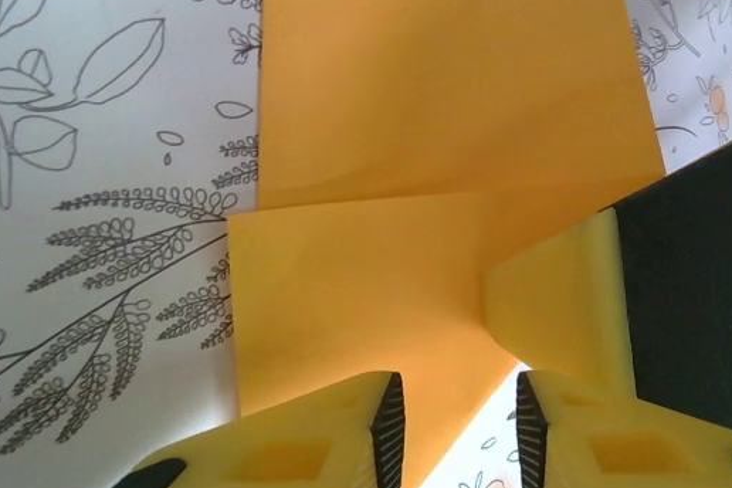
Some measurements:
Question: Along the gripper's axis, how far is the flowered cloth near (105, 135) ahead of the jaws? No need to be exact.
Answer: 2 centimeters

Question: State whether the flowered cloth near (105, 135) appears left or right of the gripper.
1. right
2. left
Answer: 2.

Question: What's the z-distance of the sheet near (446, 50) from the camera?
1. 8 centimeters
2. 14 centimeters
Answer: 2.

Question: Is the robot's tool lined up with the sheet near (446, 50), allowing 2 centimeters of error?
1. Yes
2. No
Answer: 2.

Question: As seen by the hand camera, should the hand move up or down to line up on the flowered cloth near (105, 135)?
1. down
2. up
Answer: 2.

